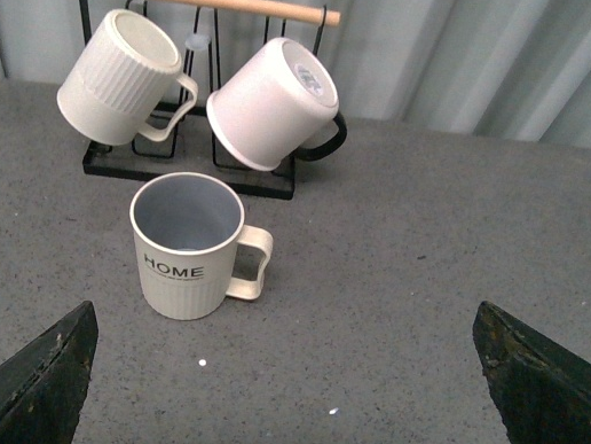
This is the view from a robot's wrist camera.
Planning a pinch grasp: is the small white cup at [278, 101] narrower than the 90 mm finger gap?
[A] Yes [B] No
[B] No
Estimate depth: the small white cup at [278, 101].
[A] 377 mm [B] 797 mm
[A] 377 mm
